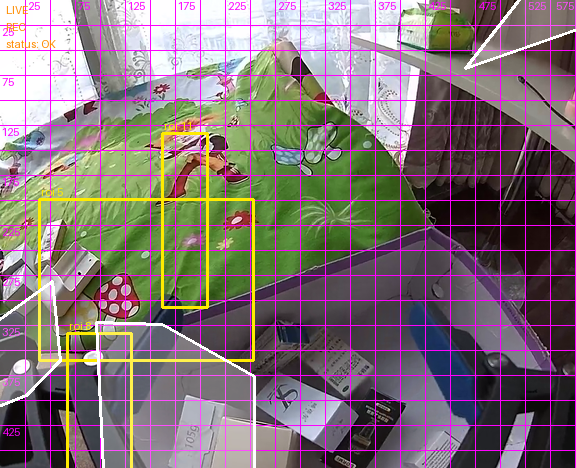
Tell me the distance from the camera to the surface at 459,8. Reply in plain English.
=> About 51.6 cm.
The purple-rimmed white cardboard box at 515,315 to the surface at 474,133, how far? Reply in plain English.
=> approx 93.1 cm
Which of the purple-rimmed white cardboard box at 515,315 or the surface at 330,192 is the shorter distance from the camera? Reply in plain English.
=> The purple-rimmed white cardboard box at 515,315.
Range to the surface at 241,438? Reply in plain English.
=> Close to 16.7 cm.
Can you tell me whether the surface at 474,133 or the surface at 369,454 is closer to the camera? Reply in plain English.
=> The surface at 369,454 is closer to the camera.
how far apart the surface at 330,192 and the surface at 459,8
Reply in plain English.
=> That's roughly 72.3 cm.
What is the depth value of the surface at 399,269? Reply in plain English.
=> Maybe 28.5 cm.
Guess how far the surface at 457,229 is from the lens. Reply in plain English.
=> Approximately 100.2 cm.
